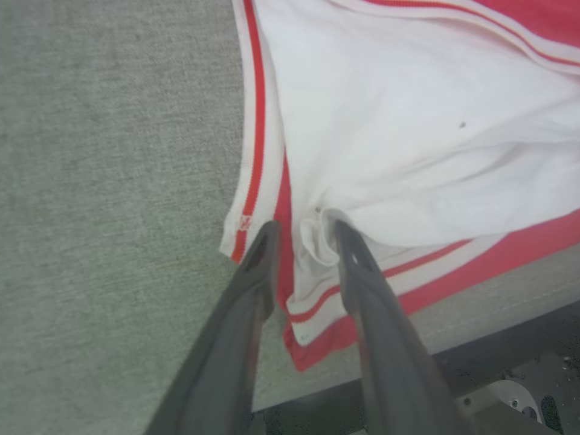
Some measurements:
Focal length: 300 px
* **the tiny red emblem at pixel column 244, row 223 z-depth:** 11.7 centimetres
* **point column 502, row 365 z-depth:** 35.3 centimetres
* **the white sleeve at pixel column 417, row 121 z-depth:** 11.8 centimetres
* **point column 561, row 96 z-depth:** 12.4 centimetres
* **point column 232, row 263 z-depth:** 11.7 centimetres
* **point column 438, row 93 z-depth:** 11.8 centimetres
